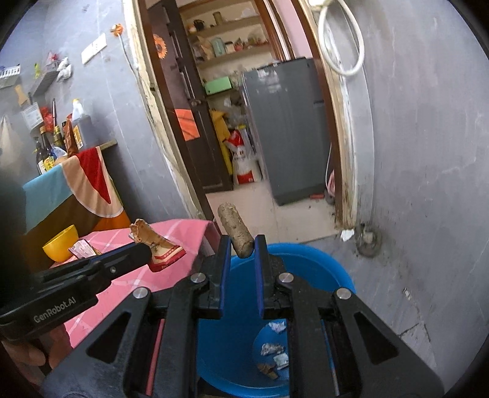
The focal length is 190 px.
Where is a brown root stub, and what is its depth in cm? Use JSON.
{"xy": [243, 242], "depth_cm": 11.1}
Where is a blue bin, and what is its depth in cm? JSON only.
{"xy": [229, 342], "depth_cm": 31.2}
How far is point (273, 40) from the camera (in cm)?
132.5
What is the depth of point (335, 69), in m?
0.42
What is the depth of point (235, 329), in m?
0.34
